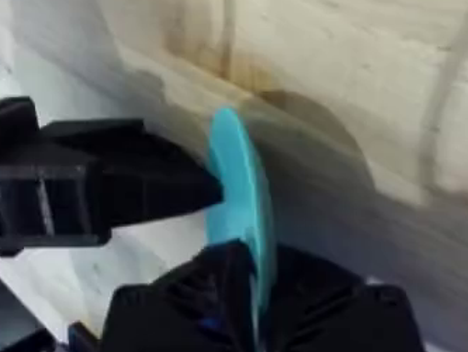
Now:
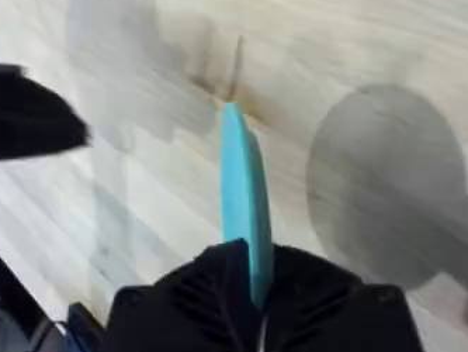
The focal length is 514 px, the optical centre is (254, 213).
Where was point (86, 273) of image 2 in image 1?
[81, 290]
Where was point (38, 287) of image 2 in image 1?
[35, 302]
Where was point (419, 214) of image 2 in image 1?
out of view
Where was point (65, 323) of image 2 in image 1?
[67, 345]
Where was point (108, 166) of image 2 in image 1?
hidden
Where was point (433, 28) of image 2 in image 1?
out of view
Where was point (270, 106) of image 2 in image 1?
[286, 80]
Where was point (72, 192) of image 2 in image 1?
hidden
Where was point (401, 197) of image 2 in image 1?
out of view
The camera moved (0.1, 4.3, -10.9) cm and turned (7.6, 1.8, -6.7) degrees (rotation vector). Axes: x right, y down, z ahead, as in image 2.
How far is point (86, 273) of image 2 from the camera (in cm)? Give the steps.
Match in image 1: (81, 290)
Lens distortion: small
Without the rotation = (81, 290) rotated by (-7.6, -1.8, 6.7) degrees = (46, 340)
Disparity in y = 340 - 273 = 67 px
Pixels from centre = 340 - 213 = 127 px
Depth = (focal length * move down - pixels from centre * move ahead) / disparity = (514 * 4.3 - 127 * (-10.9)) / 67 = (2210.2 - (-1384.3)) / 67 = 3594.5 / 67 = 53.6 cm
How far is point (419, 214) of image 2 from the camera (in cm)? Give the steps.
Match in image 1: out of view, so can't triangulate
Depth by eye: about 27.5 cm
